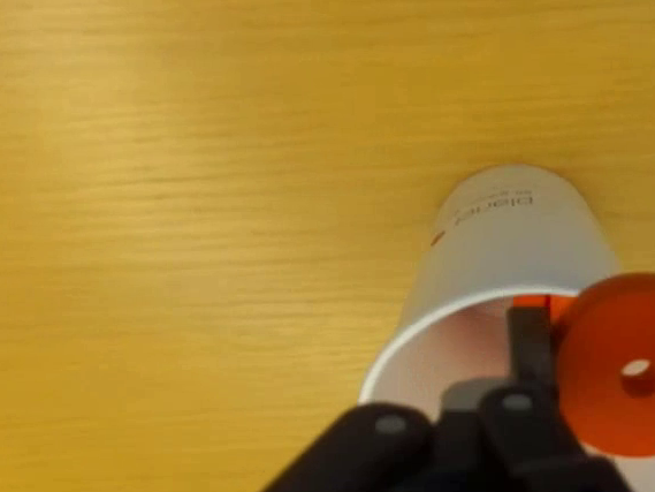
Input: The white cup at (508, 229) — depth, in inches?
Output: It's 9.0 inches away.
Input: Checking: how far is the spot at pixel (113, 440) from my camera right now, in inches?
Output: Roughly 15.1 inches from the viewpoint.
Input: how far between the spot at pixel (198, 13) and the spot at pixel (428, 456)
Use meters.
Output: Roughly 0.205 meters in a straight line.
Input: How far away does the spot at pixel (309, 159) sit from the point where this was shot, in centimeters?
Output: The camera is 30.3 centimeters from the spot at pixel (309, 159).
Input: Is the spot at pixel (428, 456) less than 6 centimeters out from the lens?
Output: No
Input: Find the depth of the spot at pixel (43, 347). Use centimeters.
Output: 36.3 centimeters or so.
